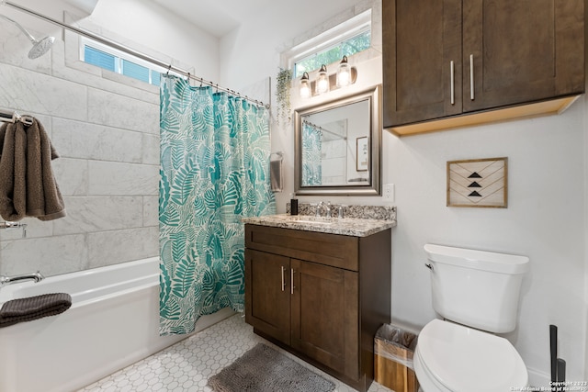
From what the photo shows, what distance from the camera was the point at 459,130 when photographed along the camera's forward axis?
1432 mm

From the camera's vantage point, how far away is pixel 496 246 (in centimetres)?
133

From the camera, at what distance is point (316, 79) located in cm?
196

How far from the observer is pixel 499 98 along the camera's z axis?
1066 mm

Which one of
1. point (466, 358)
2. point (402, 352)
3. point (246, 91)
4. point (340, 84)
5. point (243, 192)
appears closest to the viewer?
point (466, 358)

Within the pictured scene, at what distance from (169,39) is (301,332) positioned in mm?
2925

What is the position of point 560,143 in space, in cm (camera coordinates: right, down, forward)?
(131, -26, 118)

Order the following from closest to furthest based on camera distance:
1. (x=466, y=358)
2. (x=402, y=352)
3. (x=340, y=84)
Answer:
1. (x=466, y=358)
2. (x=402, y=352)
3. (x=340, y=84)

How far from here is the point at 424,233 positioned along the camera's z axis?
1561 mm

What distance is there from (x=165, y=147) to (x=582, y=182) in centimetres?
234

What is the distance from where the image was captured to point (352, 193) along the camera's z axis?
1.85 meters

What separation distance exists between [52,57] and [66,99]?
0.30 m

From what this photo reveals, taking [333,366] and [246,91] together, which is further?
[246,91]

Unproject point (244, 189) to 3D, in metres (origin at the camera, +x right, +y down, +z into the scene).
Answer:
(-0.43, -0.06, 2.13)

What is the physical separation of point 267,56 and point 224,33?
0.82 metres

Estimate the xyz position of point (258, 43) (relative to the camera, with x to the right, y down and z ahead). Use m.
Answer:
(-0.36, -1.55, 2.46)

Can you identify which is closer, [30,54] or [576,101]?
[576,101]

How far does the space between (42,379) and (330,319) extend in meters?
1.57

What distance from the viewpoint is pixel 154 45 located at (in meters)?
2.35

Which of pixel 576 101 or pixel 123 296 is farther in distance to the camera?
pixel 123 296

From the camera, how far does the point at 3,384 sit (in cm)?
114

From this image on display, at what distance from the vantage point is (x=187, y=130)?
181 cm

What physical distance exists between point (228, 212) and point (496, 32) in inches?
77.5
